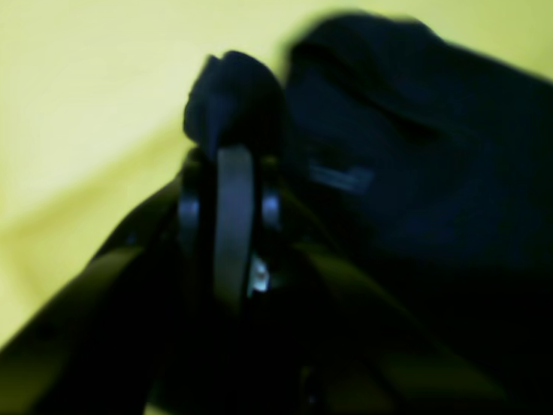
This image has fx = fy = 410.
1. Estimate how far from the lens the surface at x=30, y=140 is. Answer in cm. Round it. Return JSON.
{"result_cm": 16}
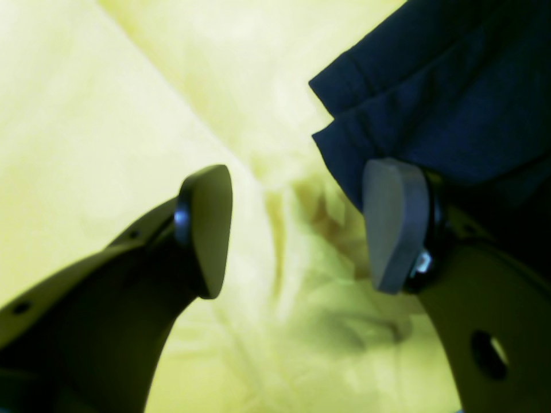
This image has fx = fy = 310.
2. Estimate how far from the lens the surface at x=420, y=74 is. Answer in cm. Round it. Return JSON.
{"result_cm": 12}
